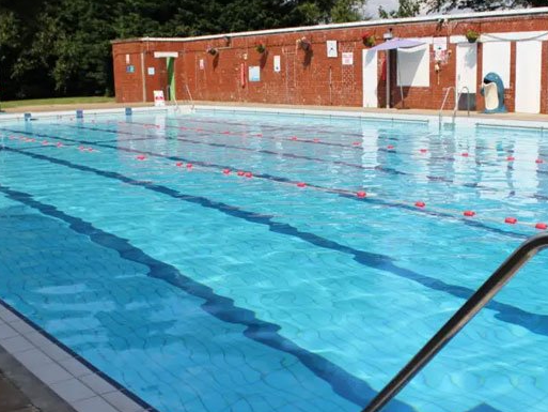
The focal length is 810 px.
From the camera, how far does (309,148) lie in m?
15.8

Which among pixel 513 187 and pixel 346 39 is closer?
pixel 513 187

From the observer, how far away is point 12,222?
30.4 ft

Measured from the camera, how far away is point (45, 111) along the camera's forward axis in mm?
25689

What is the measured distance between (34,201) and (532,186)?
6.49 m

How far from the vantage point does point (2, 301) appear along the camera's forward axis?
5770 mm

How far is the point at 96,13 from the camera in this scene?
39.2m

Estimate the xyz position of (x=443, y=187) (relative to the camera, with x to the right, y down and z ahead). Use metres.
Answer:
(2.26, -0.24, 10.74)

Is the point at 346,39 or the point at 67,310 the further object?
the point at 346,39

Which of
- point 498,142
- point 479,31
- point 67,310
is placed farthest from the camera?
point 479,31

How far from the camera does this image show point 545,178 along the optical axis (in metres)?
11.3

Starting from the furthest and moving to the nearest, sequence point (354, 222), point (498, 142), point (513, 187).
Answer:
point (498, 142), point (513, 187), point (354, 222)

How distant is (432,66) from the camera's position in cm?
2246

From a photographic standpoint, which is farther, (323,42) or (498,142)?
(323,42)

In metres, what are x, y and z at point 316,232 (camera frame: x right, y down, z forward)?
(0.44, 0.27, 8.32)

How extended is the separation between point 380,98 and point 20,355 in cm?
2101

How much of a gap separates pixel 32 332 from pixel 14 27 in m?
33.9

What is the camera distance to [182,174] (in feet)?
41.4

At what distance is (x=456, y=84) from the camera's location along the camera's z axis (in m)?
21.8

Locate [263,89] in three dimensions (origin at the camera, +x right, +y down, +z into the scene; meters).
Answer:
(-0.37, -4.17, 29.22)

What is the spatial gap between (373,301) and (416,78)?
709 inches

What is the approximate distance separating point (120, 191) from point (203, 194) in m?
1.29

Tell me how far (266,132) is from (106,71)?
69.4ft
